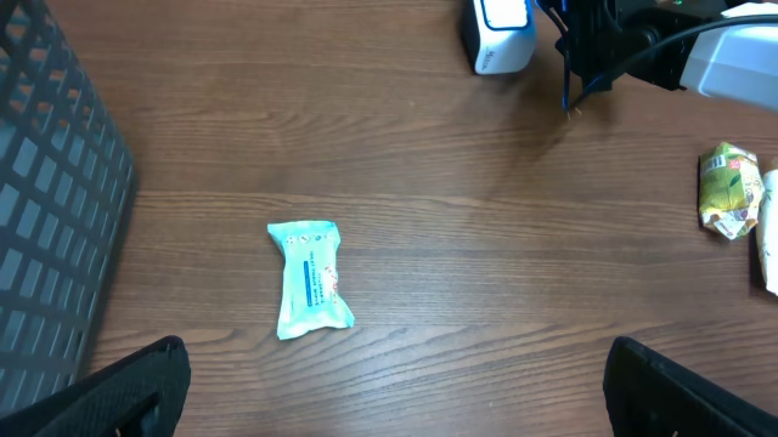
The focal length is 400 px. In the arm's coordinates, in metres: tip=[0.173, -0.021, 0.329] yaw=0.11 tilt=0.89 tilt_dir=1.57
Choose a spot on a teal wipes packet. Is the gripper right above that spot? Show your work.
Teal wipes packet: at (314, 308)
Where the gripper would land: (341, 389)
Offset right in the image ~ -0.033 m
Offset up in the image ~ 0.074 m
Image right, in the arm's axes = (cos(yaw), sin(yaw)) = (cos(0.11), sin(0.11)) = (0.994, 0.110)
Image up, in the arm's axes = (-sin(yaw), cos(yaw)) = (-0.110, 0.994)
Move = offset right * image right + offset up * image up = -0.033 * (0.994, 0.110) + 0.074 * (-0.110, 0.994) = (-0.041, 0.070) m
New position = tip + move = (0.173, -0.021) + (-0.041, 0.070) = (0.132, 0.049) m
Length of the move = sqrt((-0.041)**2 + 0.070**2) = 0.081 m
Lined up (within 0.02 m)? 0.081 >= 0.02, so no
